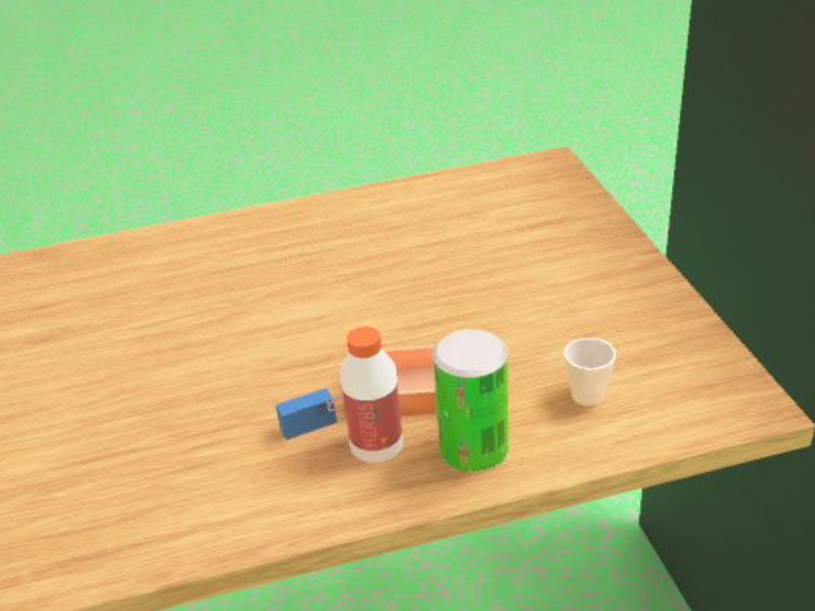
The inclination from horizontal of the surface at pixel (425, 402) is 90 deg.
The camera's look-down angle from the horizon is 35 deg.
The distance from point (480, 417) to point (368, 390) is 10.3 centimeters.
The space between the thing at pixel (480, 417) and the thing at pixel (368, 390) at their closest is 3.6 centimeters.
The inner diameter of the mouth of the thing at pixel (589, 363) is 4.6 centimeters.
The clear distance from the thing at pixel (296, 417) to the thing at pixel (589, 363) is 22.7 centimeters.
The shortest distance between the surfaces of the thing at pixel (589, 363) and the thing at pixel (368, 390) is 16.7 centimeters.
